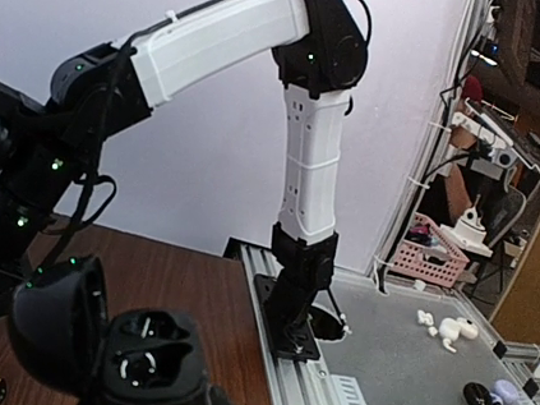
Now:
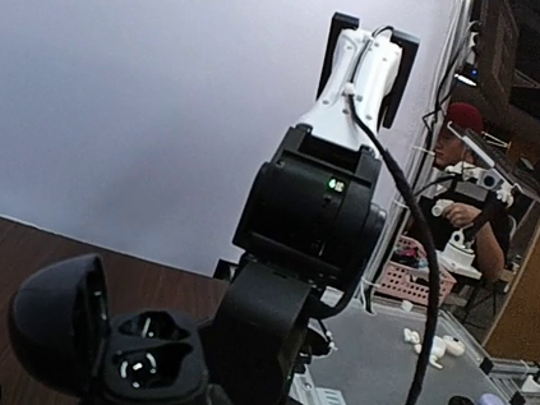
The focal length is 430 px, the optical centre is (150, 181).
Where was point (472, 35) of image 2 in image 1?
[492, 9]
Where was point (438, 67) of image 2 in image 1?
[455, 42]
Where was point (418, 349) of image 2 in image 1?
[431, 332]
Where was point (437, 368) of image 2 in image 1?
[451, 352]
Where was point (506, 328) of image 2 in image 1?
[513, 305]
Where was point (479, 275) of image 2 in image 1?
[490, 252]
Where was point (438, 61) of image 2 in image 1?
[455, 36]
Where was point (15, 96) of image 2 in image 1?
[16, 73]
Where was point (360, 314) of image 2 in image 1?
[374, 295]
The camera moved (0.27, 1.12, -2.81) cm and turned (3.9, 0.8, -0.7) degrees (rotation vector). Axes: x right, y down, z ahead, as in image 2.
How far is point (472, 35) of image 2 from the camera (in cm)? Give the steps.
Same point in image 1: (492, 9)
Lens distortion: too large to triangulate
Estimated depth ≈ 62.3 cm
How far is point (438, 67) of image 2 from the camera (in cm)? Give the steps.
Same point in image 1: (455, 42)
Lens distortion: too large to triangulate
Estimated depth ≈ 67.9 cm
